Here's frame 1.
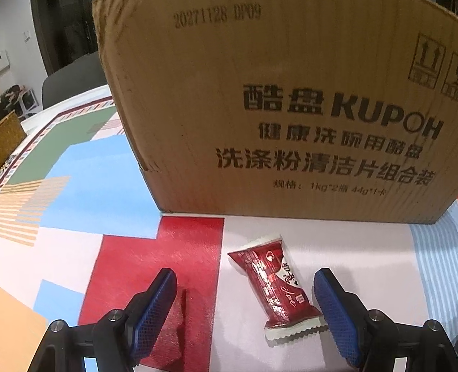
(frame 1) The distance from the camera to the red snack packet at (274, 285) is 10 centimetres.
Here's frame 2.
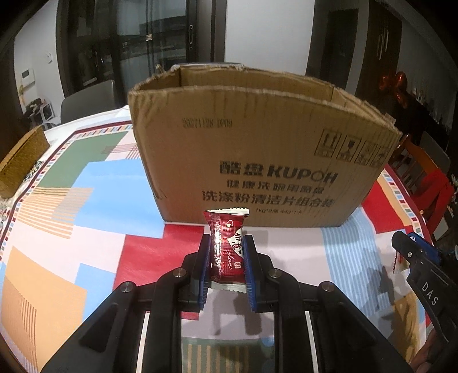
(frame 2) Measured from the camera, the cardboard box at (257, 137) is 11 centimetres away.
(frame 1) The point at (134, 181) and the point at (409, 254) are 24 centimetres apart.
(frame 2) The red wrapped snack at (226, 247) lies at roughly 10 centimetres from the camera.
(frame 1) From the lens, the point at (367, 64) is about 7 centimetres away.
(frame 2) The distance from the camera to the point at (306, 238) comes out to 19 centimetres.
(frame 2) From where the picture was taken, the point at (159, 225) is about 20 centimetres away.
